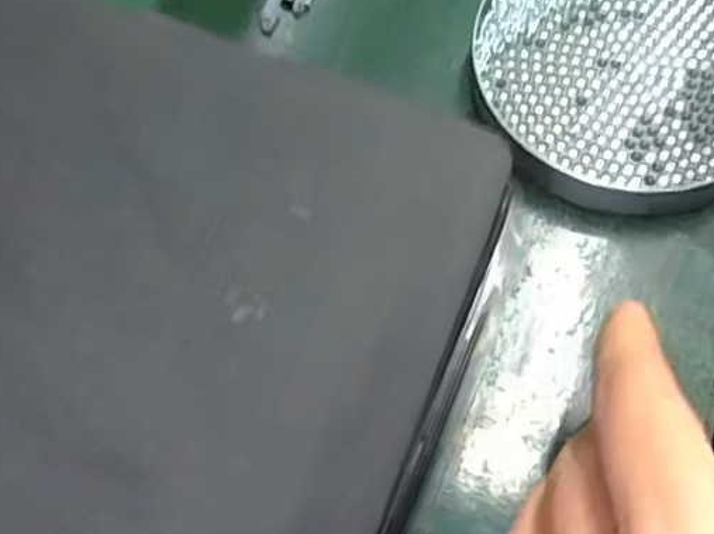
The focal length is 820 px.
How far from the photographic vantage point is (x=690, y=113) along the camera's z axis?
0.278 meters

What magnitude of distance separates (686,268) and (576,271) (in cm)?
3.8

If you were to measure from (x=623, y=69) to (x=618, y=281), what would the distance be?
8.1cm

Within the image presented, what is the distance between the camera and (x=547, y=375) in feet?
0.840

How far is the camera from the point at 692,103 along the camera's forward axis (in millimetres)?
280

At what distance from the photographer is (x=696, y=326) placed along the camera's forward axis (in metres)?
0.259

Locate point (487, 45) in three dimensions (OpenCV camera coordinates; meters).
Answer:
(0.048, -0.082, 0.294)

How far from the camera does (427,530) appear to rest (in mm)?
258

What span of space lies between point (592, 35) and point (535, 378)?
132 millimetres

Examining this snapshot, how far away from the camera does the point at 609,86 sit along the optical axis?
286mm

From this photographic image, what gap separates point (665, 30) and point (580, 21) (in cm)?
3.2

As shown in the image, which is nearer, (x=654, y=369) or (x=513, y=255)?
(x=654, y=369)

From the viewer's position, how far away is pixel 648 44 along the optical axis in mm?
292

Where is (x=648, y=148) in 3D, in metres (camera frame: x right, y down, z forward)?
(0.102, -0.042, 0.275)

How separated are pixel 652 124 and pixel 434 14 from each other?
0.316 feet

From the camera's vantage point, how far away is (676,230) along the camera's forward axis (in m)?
0.272

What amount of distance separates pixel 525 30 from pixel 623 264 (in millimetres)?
96

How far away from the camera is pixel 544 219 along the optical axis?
0.278 metres

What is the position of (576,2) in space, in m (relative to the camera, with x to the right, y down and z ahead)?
(0.083, -0.101, 0.299)
